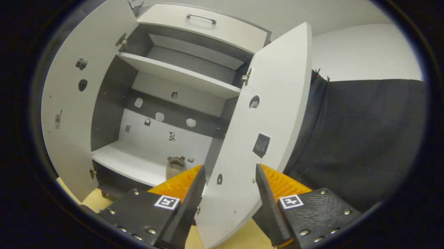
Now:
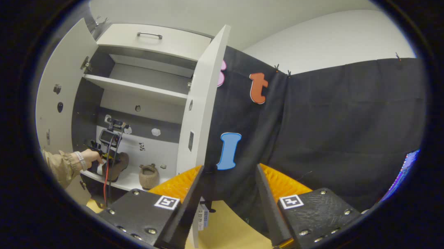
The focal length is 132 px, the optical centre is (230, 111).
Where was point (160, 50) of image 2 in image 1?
[214, 35]
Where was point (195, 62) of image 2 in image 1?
[251, 54]
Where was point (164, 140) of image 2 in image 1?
[198, 132]
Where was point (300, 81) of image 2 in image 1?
[338, 90]
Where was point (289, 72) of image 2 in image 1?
[328, 79]
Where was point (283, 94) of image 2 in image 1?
[321, 100]
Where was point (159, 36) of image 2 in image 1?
[213, 21]
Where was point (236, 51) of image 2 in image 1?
hidden
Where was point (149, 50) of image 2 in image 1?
[201, 34]
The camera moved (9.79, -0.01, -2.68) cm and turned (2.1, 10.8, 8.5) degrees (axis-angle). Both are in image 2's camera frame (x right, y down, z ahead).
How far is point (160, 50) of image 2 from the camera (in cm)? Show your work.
Match in image 1: (214, 35)
Lens distortion: too large to triangulate
Depth by eye ≈ 40.1 cm
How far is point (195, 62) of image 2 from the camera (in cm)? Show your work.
Match in image 1: (251, 54)
Lens distortion: too large to triangulate
Depth by eye ≈ 47.1 cm
